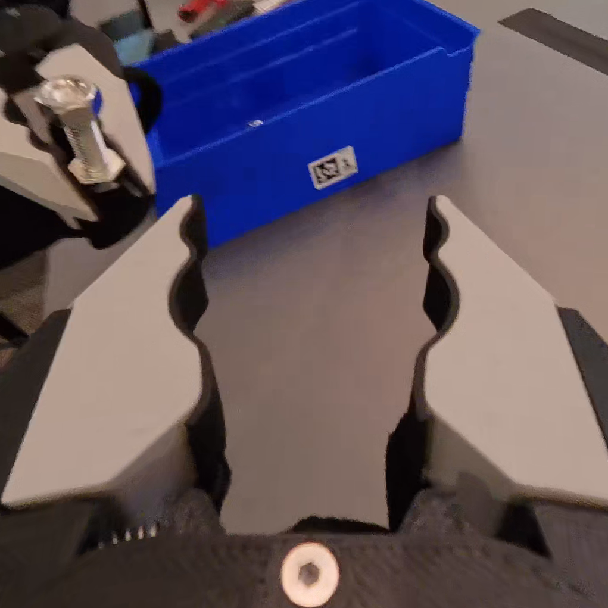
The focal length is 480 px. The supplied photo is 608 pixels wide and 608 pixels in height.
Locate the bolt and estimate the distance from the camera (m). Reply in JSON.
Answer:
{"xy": [81, 132], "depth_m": 0.157}

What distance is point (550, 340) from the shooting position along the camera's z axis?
84 millimetres

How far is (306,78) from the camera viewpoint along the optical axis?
1.743 ft

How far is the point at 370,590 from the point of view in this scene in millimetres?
52

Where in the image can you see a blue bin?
(302,105)

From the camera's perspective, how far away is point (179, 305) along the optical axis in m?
0.094

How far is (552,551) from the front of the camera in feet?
0.193

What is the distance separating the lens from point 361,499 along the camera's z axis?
0.277 meters

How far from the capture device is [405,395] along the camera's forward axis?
30.4 cm

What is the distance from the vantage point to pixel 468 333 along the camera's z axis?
85mm
